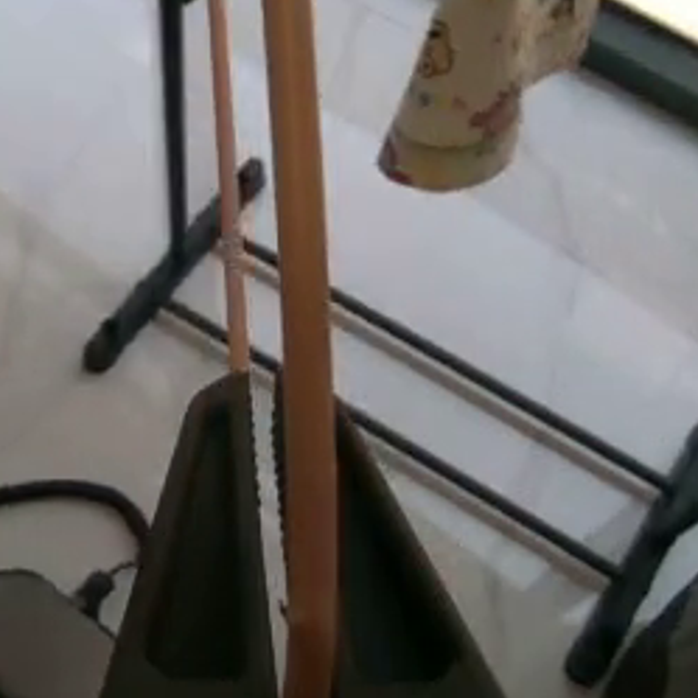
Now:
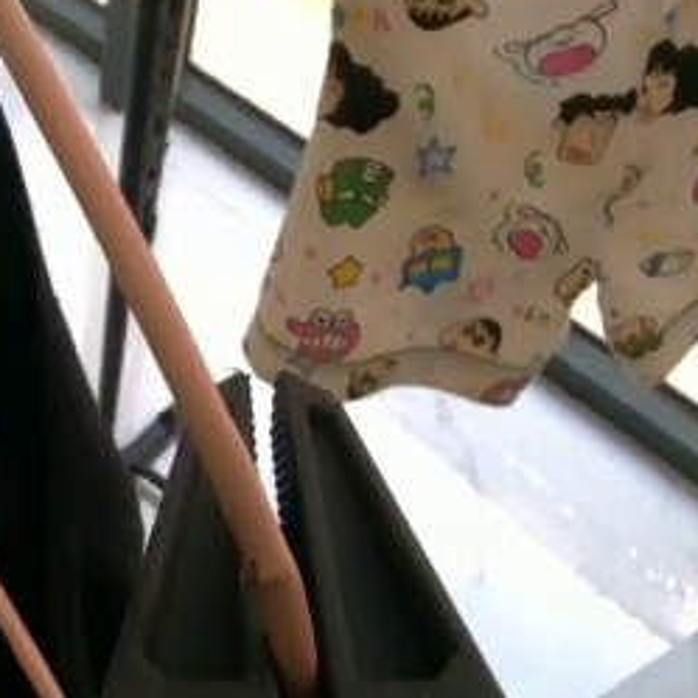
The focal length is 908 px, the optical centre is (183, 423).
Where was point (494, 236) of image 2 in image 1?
out of view
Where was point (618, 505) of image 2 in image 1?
out of view
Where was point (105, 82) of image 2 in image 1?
out of view
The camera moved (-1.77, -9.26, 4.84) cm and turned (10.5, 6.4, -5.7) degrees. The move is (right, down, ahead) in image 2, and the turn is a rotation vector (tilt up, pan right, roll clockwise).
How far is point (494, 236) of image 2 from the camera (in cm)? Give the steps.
Same point in image 1: out of view, so can't triangulate
Depth: about 60.4 cm
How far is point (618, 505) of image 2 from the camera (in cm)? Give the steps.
Same point in image 1: out of view, so can't triangulate
Depth: about 122.2 cm
